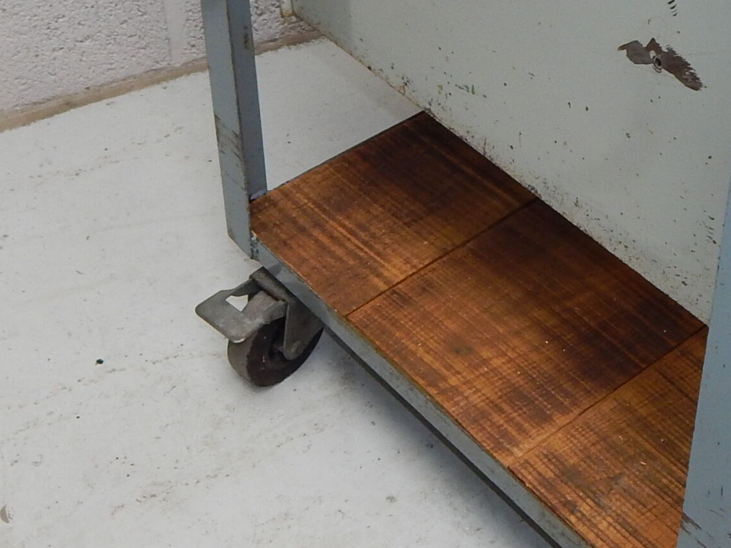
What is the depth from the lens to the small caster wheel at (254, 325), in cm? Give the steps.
Edge pixels: (221, 290), (281, 381)
True size across the view ≈ 9.5 cm
Size in the image = √((281 − 221)² + (381 − 290)²) = 109 px
Focal length ≈ 1500 px
Depth = focal length × true size / size in the image = 1500 × 9.5 / 109 = 130.7 cm
